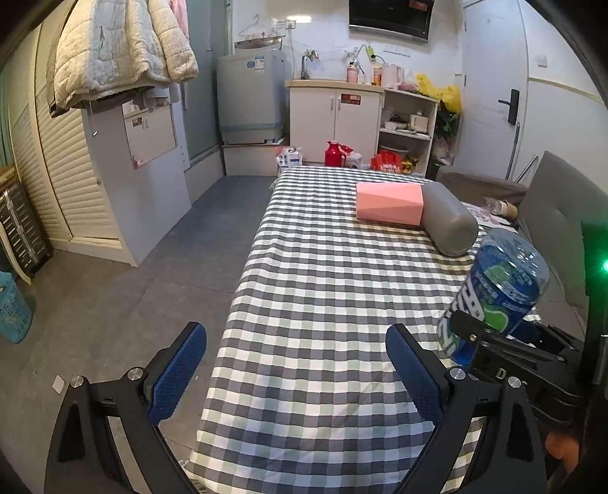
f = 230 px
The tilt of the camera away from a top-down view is 52 degrees.
